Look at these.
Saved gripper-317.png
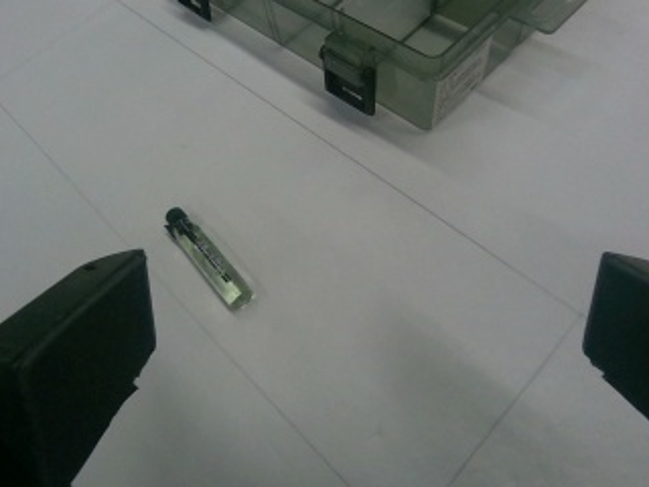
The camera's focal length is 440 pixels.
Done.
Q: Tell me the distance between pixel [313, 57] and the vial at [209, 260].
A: The distance is about 112 mm.
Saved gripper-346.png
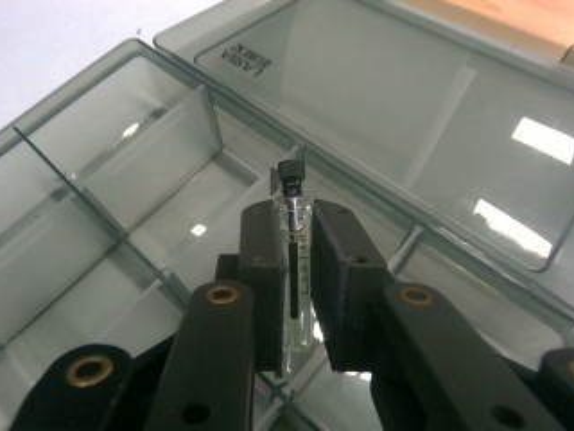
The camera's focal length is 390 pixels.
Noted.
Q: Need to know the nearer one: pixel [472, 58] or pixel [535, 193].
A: Pixel [535, 193] is nearer the lens.
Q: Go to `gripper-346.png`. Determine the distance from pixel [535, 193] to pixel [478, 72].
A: About 73 mm, straight-line.
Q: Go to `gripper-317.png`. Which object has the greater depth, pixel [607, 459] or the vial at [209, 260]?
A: Looks like the vial at [209, 260].
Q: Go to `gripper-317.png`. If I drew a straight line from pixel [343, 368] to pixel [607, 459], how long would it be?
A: Roughly 83 mm in a straight line.
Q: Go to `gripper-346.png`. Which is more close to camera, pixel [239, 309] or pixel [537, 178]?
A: Going with pixel [239, 309].
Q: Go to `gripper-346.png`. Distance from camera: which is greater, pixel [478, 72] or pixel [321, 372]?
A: The farther one is pixel [478, 72].
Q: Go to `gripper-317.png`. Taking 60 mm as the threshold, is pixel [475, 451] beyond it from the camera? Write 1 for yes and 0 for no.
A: 1
